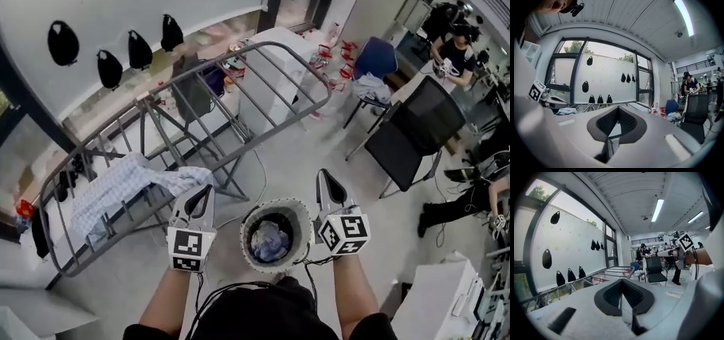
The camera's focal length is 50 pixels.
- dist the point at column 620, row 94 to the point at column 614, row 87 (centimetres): 25
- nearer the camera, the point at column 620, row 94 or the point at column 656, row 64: point at column 620, row 94
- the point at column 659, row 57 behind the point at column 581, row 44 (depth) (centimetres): 89
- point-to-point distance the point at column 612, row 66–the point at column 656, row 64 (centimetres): 178
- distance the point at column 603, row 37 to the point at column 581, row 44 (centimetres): 66
